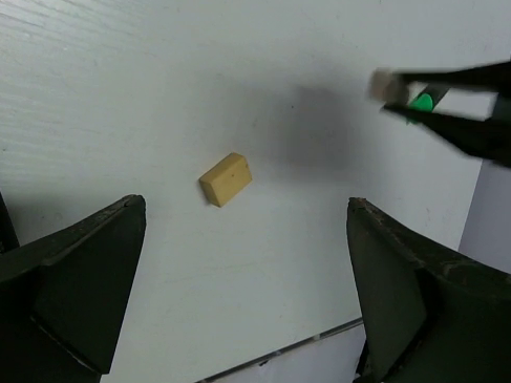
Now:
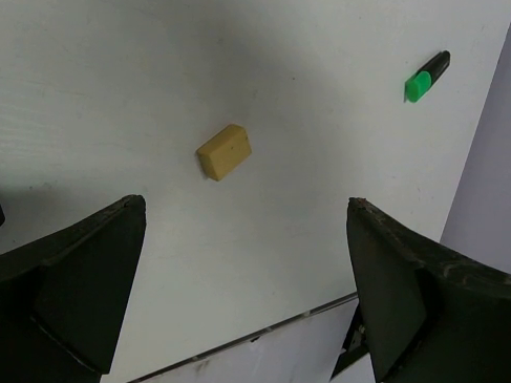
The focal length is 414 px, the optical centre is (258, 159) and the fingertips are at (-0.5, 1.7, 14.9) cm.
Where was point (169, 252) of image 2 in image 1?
[174, 276]
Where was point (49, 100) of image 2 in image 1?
[60, 136]
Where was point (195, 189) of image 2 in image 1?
[198, 215]
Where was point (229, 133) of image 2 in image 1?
[229, 161]
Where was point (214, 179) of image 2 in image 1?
[216, 206]
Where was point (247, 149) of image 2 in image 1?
[247, 176]
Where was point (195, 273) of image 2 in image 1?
[201, 296]
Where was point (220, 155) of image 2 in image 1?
[221, 183]
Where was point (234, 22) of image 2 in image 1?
[233, 58]
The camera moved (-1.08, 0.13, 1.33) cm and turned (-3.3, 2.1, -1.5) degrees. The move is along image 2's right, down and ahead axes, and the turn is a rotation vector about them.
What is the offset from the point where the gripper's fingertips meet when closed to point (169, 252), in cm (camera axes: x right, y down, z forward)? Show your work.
In image 1: (174, 276)
Lens distortion: small, but there's too little parallax to triangulate reliably
Depth ≈ 26.3 cm
Right of the camera = (x - centre x) × depth / focal length = (169 - 258) × 26.3 / 414 = -5.7 cm
Down from the camera = (y - centre y) × depth / focal length = (252 - 159) × 26.3 / 414 = 5.9 cm
From the fingertips = (right, down, depth) - fingertips = (-5.7, 5.9, 26.3) - (-0.5, 1.7, 14.9) = (-5.2, 4.2, 11.4) cm
Between the fingers? no
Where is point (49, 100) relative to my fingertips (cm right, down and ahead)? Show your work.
In image 1: (60, 136)
Lens distortion: small
With the camera's turn undone = (60, 136) rotated by (3.3, -2.1, 1.5) degrees = (41, 106)
Disparity in x = 41 - 49 = -8 px, too small to triangulate
Depth ≈ 18.1 cm
Right of the camera = (x - centre x) × depth / focal length = (49 - 258) × 18.1 / 414 = -9.1 cm
Down from the camera = (y - centre y) × depth / focal length = (100 - 159) × 18.1 / 414 = -2.6 cm
From the fingertips = (right, down, depth) - fingertips = (-9.1, -2.6, 18.1) - (-0.5, 1.7, 14.9) = (-8.6, -4.3, 3.2) cm
Between the fingers? no
